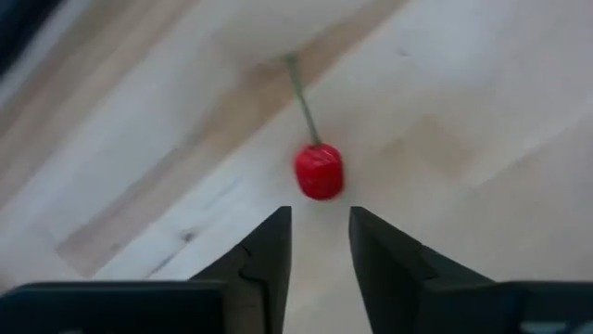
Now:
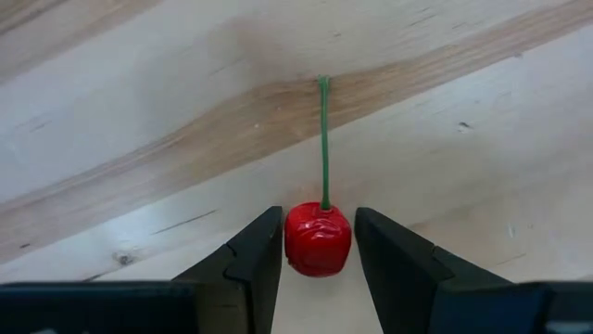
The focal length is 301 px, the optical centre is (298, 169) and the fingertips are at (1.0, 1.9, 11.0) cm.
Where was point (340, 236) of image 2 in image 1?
[333, 161]
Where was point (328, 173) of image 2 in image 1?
[313, 121]
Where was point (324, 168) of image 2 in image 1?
[309, 118]
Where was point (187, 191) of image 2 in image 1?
[218, 169]
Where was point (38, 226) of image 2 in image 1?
[122, 228]
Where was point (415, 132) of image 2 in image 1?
[368, 69]
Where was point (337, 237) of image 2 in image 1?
[331, 162]
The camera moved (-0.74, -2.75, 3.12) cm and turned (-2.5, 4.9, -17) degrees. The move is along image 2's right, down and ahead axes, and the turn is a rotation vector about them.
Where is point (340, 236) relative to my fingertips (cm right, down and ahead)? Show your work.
Match in image 1: (333, 161)
Lens distortion: small
With the camera's turn undone = (333, 161) rotated by (2.5, -4.9, 17) degrees = (310, 155)
Disparity in y = 155 - 236 = -81 px
Pixels from centre = 155 - 169 = -14 px
Depth = (focal length * move down - pixels from centre * move ahead) / disparity = (301 * (-2.75) - (-14) * 3.12) / (-81) = (-827.75 - (-43.68)) / (-81) = -784.07 / (-81) = 9.7 cm
Right of the camera = (x - centre x) * depth / focal length = (340 - 298) * 9.7 / 301 = 1.4 cm
Down from the camera = (y - centre y) * depth / focal length = (236 - 169) * 9.7 / 301 = 2.2 cm
Offset = (right, down, depth) - fingertips = (1.4, 2.2, 9.7) - (1.0, 1.9, 11.0) = (0.4, 0.3, -1.3) cm
Would the fingertips close on that exact spot? yes
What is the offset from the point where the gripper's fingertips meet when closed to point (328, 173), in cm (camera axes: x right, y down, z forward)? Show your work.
Match in image 1: (313, 121)
Lens distortion: small
With the camera's turn undone = (313, 121) rotated by (2.5, -4.9, 17) degrees = (303, 110)
Disparity in y = 110 - 173 = -63 px
Pixels from centre = 110 - 169 = -59 px
Depth = (focal length * move down - pixels from centre * move ahead) / disparity = (301 * (-2.75) - (-59) * 3.12) / (-63) = (-827.75 - (-184.08)) / (-63) = -643.67 / (-63) = 10.2 cm
Right of the camera = (x - centre x) * depth / focal length = (328 - 298) * 10.2 / 301 = 1.0 cm
Down from the camera = (y - centre y) * depth / focal length = (173 - 169) * 10.2 / 301 = 0.1 cm
Offset = (right, down, depth) - fingertips = (1.0, 0.1, 10.2) - (1.0, 1.9, 11.0) = (0.0, -1.8, -0.8) cm
Would the fingertips close on that exact spot? no
